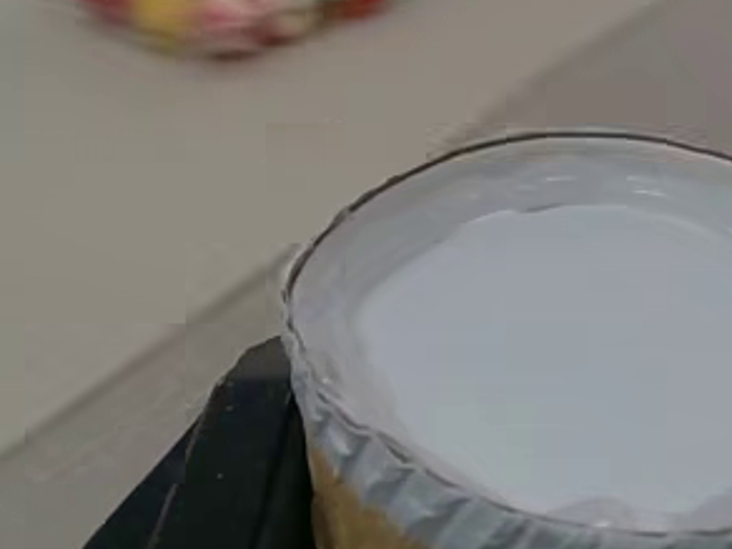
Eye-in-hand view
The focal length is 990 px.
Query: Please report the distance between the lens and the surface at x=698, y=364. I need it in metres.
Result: 0.071 m.
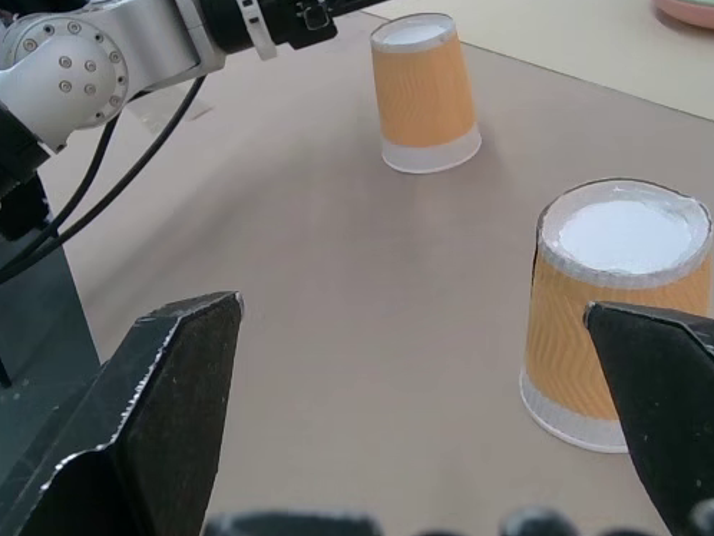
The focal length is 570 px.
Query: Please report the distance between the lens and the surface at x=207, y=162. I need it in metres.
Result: 0.461 m.
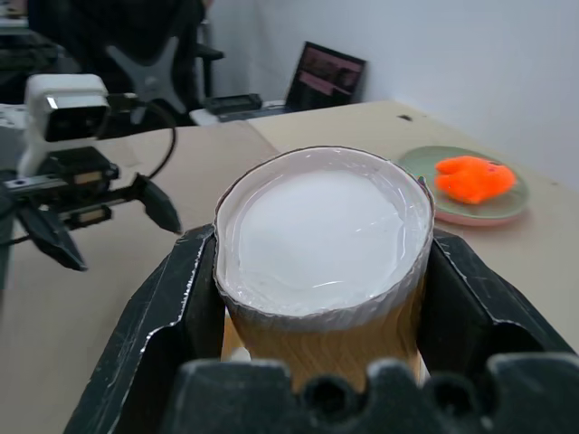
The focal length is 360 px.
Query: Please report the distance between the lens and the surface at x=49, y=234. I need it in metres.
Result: 0.241 m.
